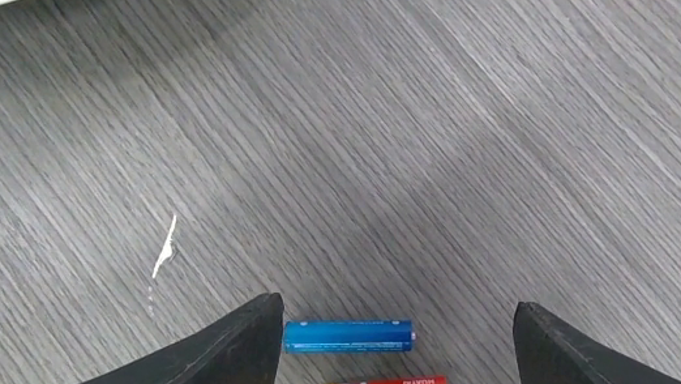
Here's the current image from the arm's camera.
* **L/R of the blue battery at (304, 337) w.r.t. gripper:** Left
